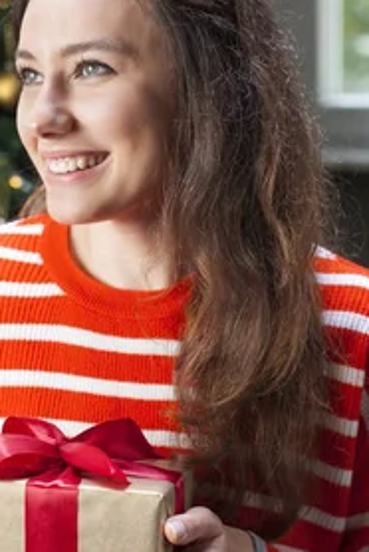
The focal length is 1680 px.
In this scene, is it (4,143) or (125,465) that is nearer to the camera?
(125,465)

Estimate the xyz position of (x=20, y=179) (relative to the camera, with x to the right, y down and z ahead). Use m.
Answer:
(-0.26, -0.15, 2.67)

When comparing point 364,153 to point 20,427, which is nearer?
point 20,427

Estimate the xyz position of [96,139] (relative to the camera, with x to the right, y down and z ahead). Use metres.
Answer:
(-0.07, -0.11, 1.32)

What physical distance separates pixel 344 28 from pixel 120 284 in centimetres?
184

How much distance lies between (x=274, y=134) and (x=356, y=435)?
0.26m

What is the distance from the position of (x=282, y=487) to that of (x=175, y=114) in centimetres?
32

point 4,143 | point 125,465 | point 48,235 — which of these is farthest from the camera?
point 4,143

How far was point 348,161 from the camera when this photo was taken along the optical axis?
10.1 feet

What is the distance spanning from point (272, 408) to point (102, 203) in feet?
0.73

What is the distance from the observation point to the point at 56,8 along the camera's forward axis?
1334 millimetres

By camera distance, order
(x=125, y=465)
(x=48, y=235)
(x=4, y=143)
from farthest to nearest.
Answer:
(x=4, y=143) > (x=48, y=235) > (x=125, y=465)

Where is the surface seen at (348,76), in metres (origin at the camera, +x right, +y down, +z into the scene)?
(0.31, -0.38, 3.18)

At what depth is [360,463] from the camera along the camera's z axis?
144cm

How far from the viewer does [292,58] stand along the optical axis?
144cm

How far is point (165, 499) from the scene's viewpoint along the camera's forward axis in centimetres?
118

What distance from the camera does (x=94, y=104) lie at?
51.7 inches

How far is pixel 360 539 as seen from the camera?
145 centimetres

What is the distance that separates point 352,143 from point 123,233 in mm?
1725

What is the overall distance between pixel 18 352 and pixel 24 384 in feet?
0.09

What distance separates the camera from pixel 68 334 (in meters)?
1.43

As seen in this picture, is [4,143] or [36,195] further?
[4,143]

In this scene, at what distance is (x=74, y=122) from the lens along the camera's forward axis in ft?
4.33
